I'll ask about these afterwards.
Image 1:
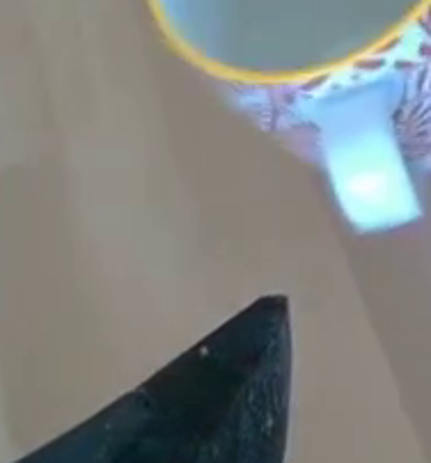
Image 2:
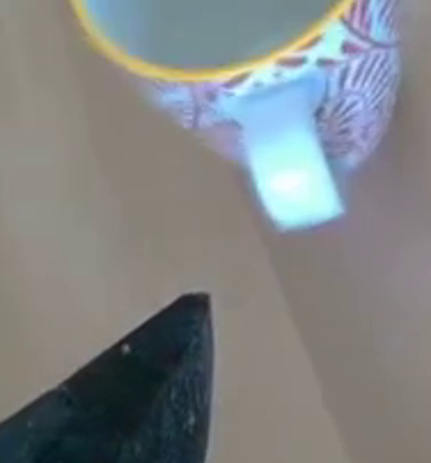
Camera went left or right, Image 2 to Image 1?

left

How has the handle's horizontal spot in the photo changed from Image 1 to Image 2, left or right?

left

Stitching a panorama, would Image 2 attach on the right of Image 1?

yes

